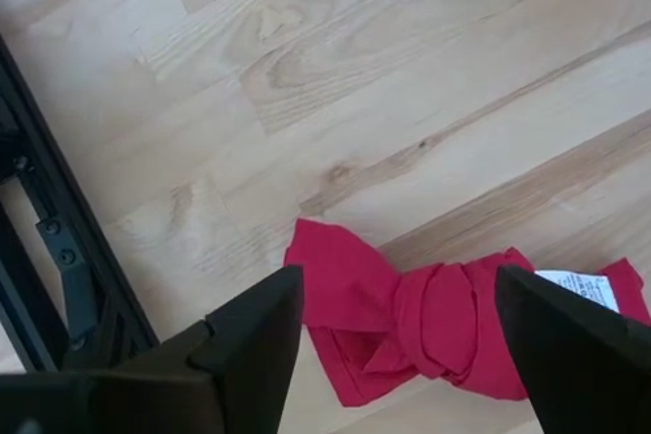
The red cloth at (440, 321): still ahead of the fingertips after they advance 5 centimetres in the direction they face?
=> yes
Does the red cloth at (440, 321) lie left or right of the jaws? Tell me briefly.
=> To bring the tool in line with the red cloth at (440, 321), nudge it right.
